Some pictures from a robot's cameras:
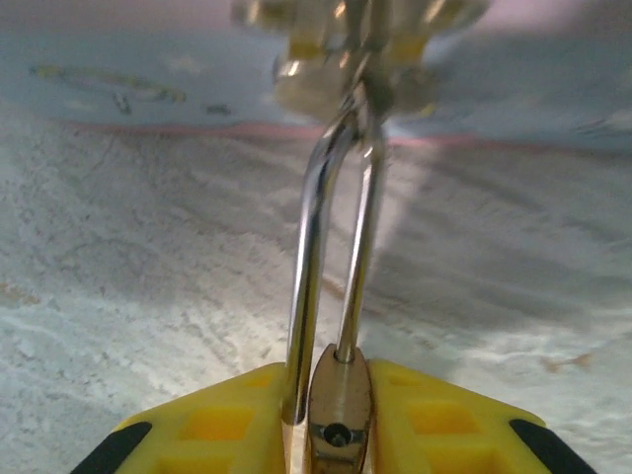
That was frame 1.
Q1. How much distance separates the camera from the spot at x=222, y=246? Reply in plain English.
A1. Roughly 4.0 inches from the viewpoint.

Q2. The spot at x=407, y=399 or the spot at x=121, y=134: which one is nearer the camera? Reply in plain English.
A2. The spot at x=407, y=399 is in front.

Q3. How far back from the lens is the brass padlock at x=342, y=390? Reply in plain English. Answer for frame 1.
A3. Looks like 3.2 inches.

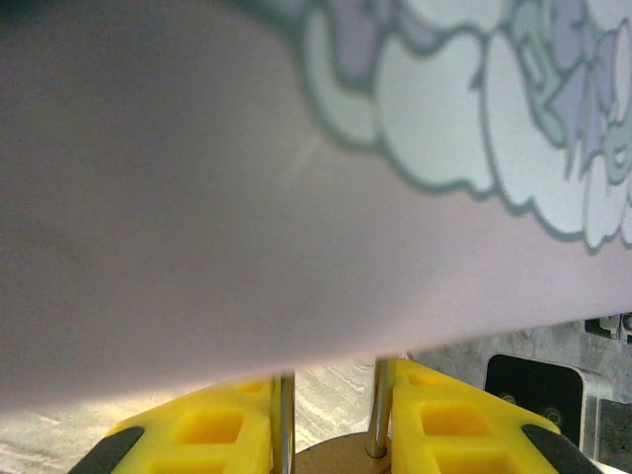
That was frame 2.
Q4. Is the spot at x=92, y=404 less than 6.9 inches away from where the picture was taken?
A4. Yep.

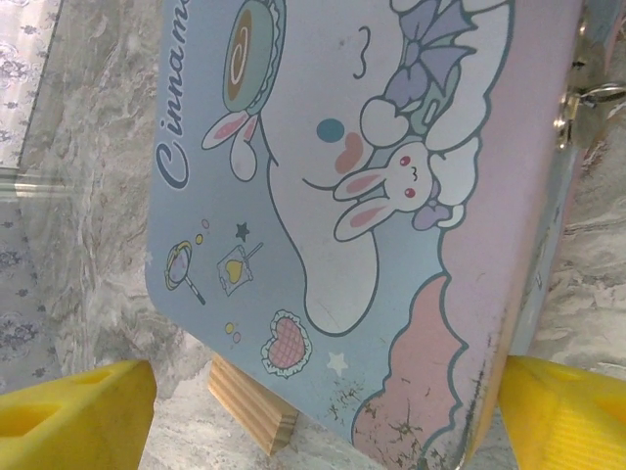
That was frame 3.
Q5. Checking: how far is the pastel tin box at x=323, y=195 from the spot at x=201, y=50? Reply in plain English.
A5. Just about 2.6 inches.

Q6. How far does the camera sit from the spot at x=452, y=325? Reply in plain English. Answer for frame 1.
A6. About 3.9 inches.

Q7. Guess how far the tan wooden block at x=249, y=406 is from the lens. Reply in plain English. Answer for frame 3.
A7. 8.2 inches from the camera.

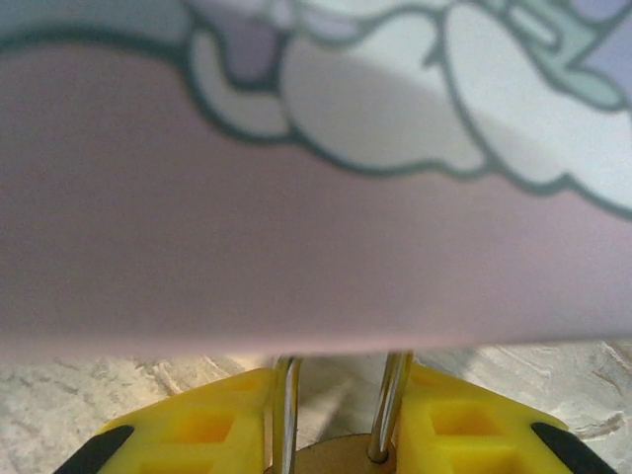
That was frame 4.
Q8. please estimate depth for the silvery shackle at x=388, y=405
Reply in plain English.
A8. Close to 2.9 inches.

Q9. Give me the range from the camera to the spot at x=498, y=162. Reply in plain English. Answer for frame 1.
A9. It's roughly 3.8 inches from the lens.

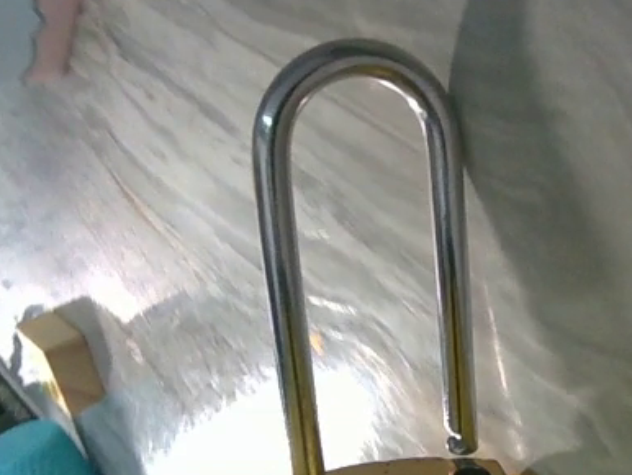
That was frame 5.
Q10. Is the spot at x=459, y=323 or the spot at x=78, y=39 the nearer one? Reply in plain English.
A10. Going with the spot at x=459, y=323.

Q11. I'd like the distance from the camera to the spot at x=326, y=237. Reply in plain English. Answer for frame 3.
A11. Its depth is about 3.6 inches.

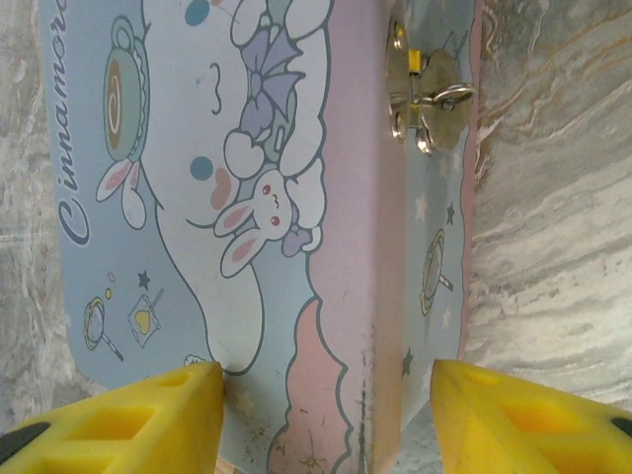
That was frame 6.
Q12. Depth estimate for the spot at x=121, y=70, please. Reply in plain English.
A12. It's roughly 4.1 inches from the lens.

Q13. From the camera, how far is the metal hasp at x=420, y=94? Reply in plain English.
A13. It's roughly 3.0 inches from the lens.

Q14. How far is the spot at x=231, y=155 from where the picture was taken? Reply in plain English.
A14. I'd estimate 3.3 inches.

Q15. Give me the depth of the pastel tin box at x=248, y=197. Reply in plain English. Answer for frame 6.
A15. Roughly 3.2 inches.

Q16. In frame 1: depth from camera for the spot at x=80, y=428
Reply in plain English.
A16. Depth: 4.2 inches.

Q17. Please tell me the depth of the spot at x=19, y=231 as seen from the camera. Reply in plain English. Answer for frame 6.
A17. The depth is 14.8 inches.

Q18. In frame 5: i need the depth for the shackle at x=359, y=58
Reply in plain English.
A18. It's about 2.8 inches away.

